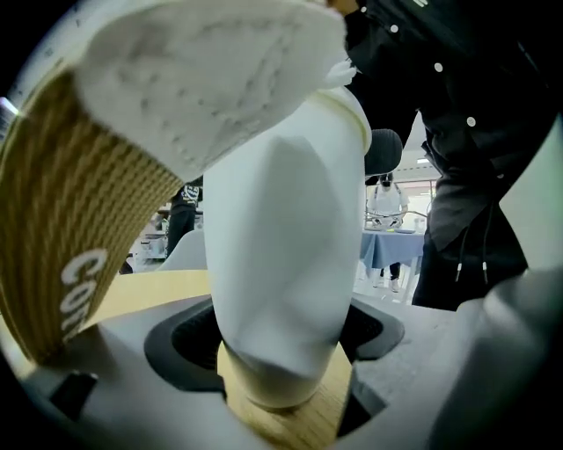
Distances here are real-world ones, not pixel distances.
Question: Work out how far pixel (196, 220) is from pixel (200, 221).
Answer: Approximately 7 centimetres.

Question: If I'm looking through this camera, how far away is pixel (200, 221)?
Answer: It's about 224 centimetres away.

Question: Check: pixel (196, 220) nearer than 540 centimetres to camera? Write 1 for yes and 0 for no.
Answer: 1

